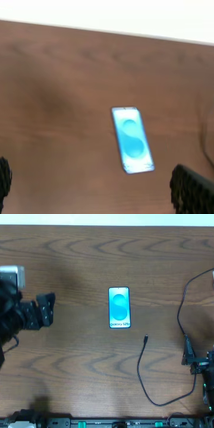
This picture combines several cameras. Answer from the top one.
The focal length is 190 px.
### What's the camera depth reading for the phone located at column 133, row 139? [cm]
46.8 centimetres

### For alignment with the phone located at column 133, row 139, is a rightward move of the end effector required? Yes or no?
yes

